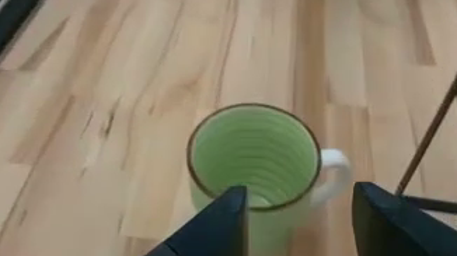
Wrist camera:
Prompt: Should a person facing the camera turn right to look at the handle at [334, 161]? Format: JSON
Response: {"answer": "no"}

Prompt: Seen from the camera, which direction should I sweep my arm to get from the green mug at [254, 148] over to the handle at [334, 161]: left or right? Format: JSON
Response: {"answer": "right"}

